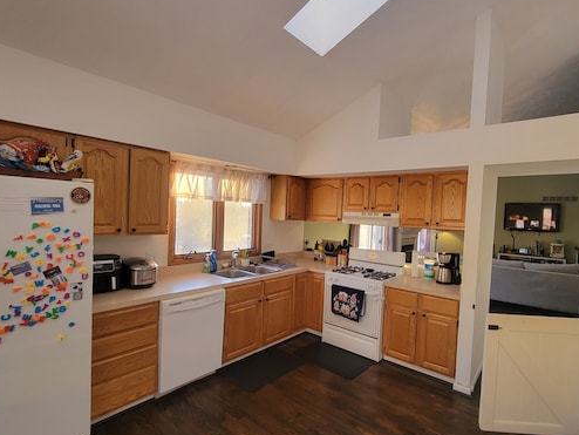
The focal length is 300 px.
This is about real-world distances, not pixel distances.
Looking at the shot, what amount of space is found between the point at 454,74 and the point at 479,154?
1.08m

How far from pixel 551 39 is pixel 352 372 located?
11.8 feet

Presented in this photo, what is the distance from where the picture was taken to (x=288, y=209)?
13.0ft

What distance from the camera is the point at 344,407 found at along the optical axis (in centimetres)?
233

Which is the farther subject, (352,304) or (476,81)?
(352,304)

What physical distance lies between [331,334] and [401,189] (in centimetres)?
183

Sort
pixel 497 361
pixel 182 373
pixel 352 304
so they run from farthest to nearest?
pixel 352 304 → pixel 182 373 → pixel 497 361

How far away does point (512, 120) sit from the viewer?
4.18 m

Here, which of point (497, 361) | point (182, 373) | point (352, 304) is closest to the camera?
point (497, 361)

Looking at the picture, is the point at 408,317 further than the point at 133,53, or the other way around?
the point at 408,317

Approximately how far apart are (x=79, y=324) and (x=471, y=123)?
3.27 m

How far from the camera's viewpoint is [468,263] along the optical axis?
2502mm

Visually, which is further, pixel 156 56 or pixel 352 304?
pixel 352 304

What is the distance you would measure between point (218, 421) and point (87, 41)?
9.04 feet

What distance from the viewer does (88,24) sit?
1.97 metres

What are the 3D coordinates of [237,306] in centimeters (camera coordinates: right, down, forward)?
(-50, 88, 295)

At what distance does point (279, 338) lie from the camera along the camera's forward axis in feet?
11.3

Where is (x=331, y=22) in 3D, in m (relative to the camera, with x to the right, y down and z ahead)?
(0.36, -1.62, 2.55)

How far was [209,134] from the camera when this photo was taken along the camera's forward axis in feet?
10.0

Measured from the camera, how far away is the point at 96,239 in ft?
8.61

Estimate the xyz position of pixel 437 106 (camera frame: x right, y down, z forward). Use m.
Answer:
(1.80, -1.34, 3.57)

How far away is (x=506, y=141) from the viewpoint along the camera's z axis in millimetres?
2337

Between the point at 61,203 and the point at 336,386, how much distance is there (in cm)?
249
